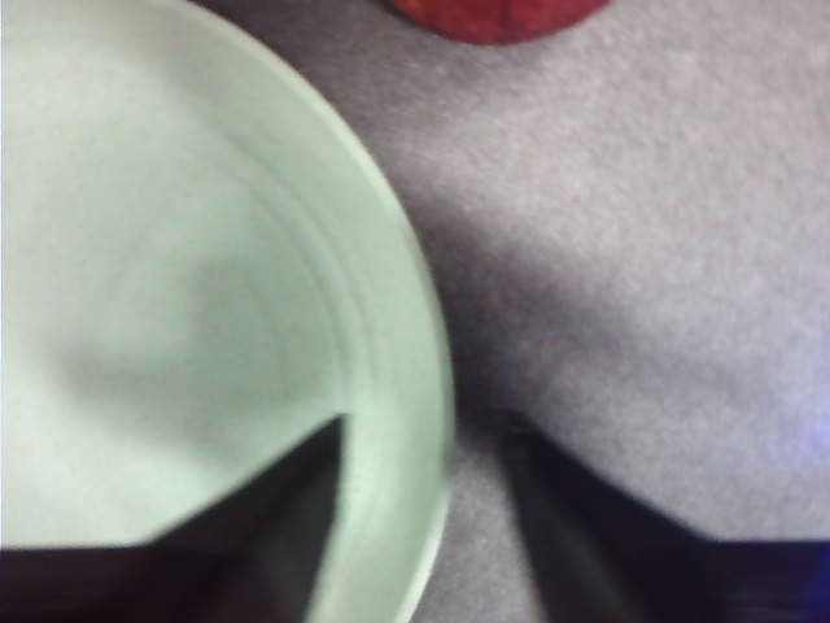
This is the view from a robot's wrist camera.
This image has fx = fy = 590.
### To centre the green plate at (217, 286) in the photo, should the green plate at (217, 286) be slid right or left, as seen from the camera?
right

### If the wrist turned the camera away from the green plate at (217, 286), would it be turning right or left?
right

